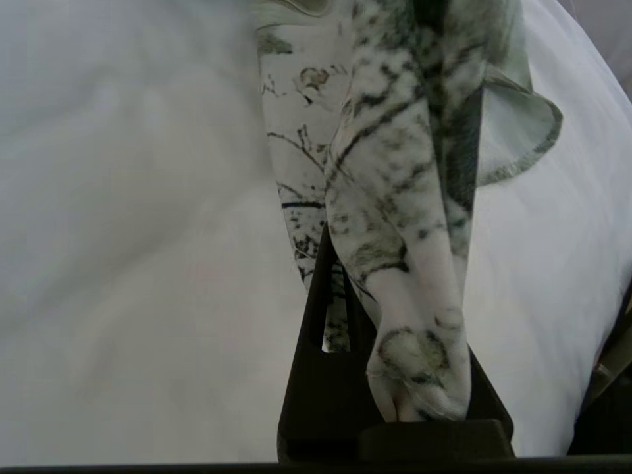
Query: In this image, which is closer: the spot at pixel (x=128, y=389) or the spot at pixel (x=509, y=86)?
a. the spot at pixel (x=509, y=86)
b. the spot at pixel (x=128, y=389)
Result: b.
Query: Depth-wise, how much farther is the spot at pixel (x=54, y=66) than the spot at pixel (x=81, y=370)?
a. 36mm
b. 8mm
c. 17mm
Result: a.
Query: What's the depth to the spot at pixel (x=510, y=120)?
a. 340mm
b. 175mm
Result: a.
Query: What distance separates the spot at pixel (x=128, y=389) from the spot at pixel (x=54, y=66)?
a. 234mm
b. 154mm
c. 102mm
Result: b.
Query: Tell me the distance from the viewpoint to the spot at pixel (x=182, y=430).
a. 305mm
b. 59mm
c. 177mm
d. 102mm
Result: c.
